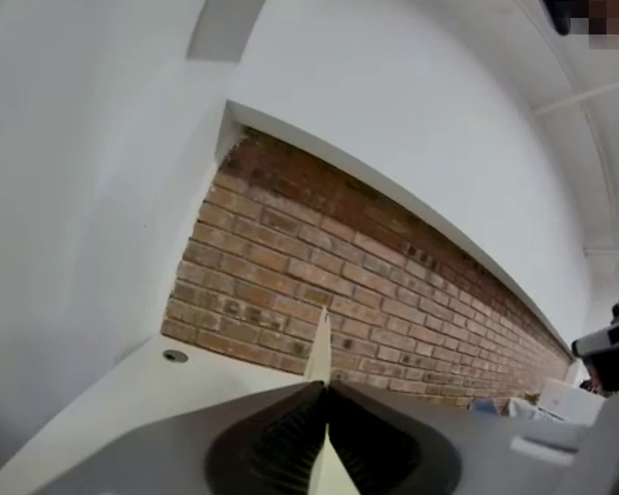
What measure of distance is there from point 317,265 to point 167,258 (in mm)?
438

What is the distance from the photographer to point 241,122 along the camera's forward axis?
573mm

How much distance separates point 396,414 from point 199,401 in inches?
17.23

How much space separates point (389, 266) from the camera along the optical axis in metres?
0.730

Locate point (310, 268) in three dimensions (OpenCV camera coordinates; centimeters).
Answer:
(0.4, 6.5, 65.4)

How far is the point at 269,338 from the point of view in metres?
0.595

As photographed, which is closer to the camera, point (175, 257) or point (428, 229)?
point (175, 257)

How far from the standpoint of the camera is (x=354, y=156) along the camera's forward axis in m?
0.560

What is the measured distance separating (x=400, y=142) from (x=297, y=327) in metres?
0.674

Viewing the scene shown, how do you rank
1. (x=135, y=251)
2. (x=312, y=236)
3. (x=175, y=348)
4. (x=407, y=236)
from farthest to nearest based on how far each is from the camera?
(x=407, y=236) → (x=312, y=236) → (x=175, y=348) → (x=135, y=251)

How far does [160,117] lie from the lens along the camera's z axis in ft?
1.150

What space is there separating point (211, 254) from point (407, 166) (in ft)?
2.133

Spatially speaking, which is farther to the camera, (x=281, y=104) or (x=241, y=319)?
(x=241, y=319)

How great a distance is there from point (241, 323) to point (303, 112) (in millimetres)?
624

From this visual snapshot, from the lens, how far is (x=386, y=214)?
0.748m

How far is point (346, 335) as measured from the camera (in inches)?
25.97

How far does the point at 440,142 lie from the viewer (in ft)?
2.166

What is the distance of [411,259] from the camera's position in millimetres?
761

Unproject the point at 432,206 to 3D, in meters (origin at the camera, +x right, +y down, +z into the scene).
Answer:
(0.396, -0.145, 0.619)

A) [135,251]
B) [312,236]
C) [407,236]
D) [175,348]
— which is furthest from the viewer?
[407,236]

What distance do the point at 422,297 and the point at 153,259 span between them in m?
0.915

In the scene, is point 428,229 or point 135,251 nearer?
point 135,251

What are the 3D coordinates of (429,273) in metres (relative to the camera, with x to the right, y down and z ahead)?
(0.498, 0.097, 0.780)
